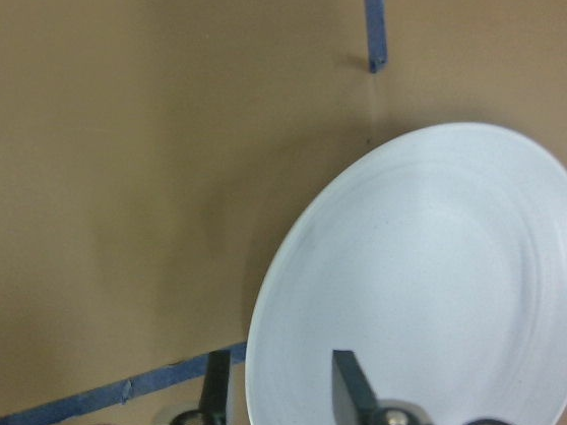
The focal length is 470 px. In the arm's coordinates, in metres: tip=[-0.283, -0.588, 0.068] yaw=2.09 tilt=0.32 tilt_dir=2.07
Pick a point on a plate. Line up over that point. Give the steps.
Plate: at (423, 265)
Where the gripper would land: (226, 317)
Gap right in the picture ≈ 0.107 m
Gap up in the picture ≈ 0.015 m
Picture right, in the arm's axes = (cos(yaw), sin(yaw)) = (cos(2.09), sin(2.09)) = (-0.496, 0.868)
Picture up, in the arm's axes = (-sin(yaw), cos(yaw)) = (-0.868, -0.496)
Move = gap right × picture right + gap up × picture up = 0.107 × (-0.496, 0.868) + 0.015 × (-0.868, -0.496) = (-0.066, 0.085) m
Target = tip + move = (-0.283, -0.588) + (-0.066, 0.085) = (-0.349, -0.503) m
Length of the move = √((-0.066)² + 0.085²) = 0.108 m
Lined up to begin with (within 0.02 m)? 0.108 ≥ 0.02, so no
